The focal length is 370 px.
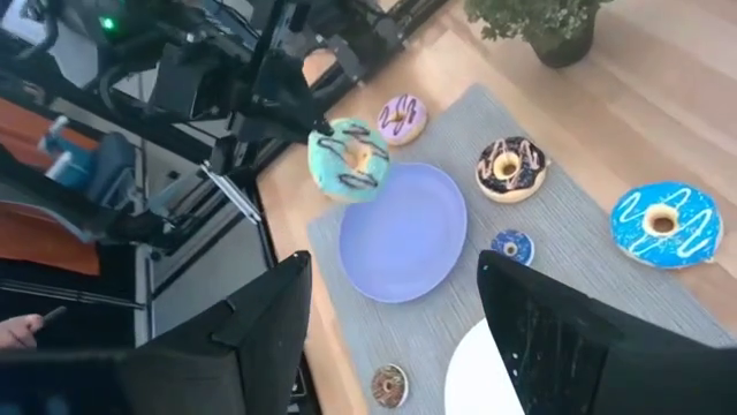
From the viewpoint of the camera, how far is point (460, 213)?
1.599 ft

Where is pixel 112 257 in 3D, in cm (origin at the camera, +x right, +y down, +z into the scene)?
(-174.2, 33.6, 251.1)

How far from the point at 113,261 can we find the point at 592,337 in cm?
303.2

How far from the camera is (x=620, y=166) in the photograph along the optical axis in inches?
16.12

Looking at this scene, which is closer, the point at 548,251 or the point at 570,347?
the point at 570,347

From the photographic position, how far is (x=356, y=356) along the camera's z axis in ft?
1.664

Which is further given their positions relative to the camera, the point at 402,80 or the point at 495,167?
the point at 402,80

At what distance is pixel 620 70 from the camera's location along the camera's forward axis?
445 millimetres

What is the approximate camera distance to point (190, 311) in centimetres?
216.7

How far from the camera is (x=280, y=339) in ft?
0.238

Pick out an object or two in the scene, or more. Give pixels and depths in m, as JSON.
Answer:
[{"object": "purple-iced donut", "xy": [402, 118], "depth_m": 0.578}]

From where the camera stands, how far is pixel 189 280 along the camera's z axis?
228.1 cm

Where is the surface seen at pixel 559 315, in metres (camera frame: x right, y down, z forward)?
(0.036, 0.020, 0.068)

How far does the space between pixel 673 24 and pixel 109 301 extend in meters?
2.852

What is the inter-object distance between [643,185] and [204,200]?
0.803 m

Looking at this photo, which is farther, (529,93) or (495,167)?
(529,93)

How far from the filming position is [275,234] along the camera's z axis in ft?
2.282

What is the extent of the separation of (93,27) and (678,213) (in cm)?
52.3
